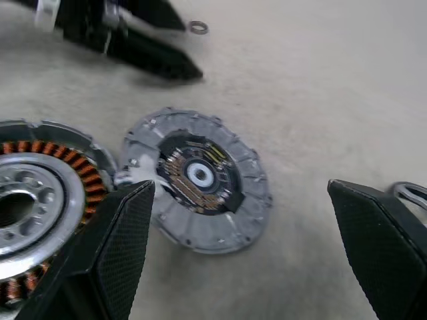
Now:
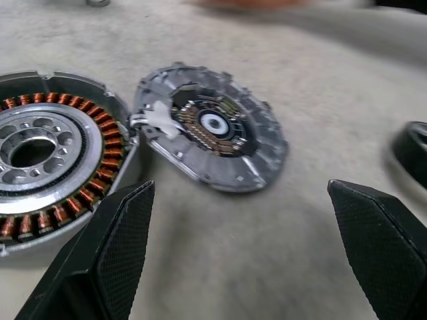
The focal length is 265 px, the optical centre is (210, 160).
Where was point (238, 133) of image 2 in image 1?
[224, 184]
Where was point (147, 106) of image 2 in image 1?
[133, 161]
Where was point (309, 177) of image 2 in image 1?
[294, 236]
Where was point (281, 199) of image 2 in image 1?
[264, 259]
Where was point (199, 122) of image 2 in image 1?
[185, 173]
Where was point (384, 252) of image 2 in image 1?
on the gripper
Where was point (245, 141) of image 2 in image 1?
[230, 193]
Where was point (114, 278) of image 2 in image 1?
on the gripper
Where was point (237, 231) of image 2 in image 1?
[215, 296]
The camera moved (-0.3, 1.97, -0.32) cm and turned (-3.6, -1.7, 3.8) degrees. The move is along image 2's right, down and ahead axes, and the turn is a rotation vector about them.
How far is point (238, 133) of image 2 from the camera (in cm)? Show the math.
In image 1: (224, 184)
Lens distortion: small
Without the rotation = (224, 184) rotated by (3.6, 1.7, -3.8) degrees = (233, 166)
Disparity in y = 166 - 133 = 33 px
Pixels from centre = 166 - 160 = 6 px
Depth = (focal length · move down - pixels from centre · move ahead) / disparity = (265 · 1.97 - 6 · (-0.32)) / 33 = (522.05 - (-1.92)) / 33 = 523.97 / 33 = 15.9 cm
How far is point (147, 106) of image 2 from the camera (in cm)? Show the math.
In image 1: (133, 161)
Lens distortion: small
Without the rotation = (133, 161) rotated by (3.6, 1.7, -3.8) degrees = (141, 149)
Disparity in y = 149 - 106 = 43 px
Pixels from centre = 149 - 160 = -11 px
Depth = (focal length · move down - pixels from centre · move ahead) / disparity = (265 · 1.97 - (-11) · (-0.32)) / 43 = (522.05 - 3.52) / 43 = 518.53 / 43 = 12.1 cm
